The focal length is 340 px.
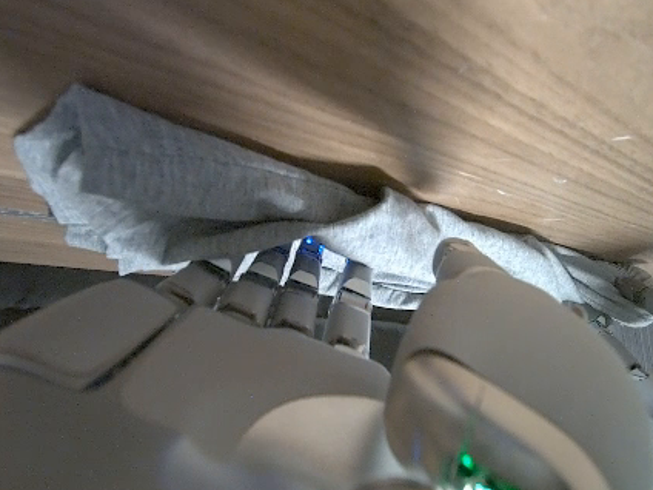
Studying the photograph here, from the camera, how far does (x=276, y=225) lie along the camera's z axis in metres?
0.12

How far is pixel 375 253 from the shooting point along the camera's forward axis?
0.457 ft

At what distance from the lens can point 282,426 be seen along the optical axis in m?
0.06

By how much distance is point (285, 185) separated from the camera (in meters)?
0.12

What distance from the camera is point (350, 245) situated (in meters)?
0.13

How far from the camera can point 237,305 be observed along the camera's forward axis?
0.10 meters

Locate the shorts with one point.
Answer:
(174, 190)
